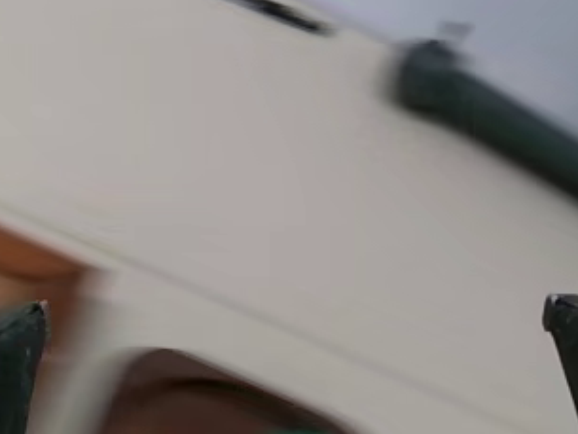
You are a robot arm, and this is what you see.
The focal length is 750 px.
- What distance is the spot at pixel (317, 31) from the camera at?
A. 57 centimeters
B. 102 centimeters
C. 182 centimeters
D. 32 centimeters
- A. 57 centimeters
- which is nearer, the spot at pixel (243, 391) or the spot at pixel (317, 33)
A. the spot at pixel (243, 391)
B. the spot at pixel (317, 33)
- A. the spot at pixel (243, 391)
- depth from camera for the spot at pixel (133, 359)
A. 41 centimeters
B. 21 centimeters
- B. 21 centimeters
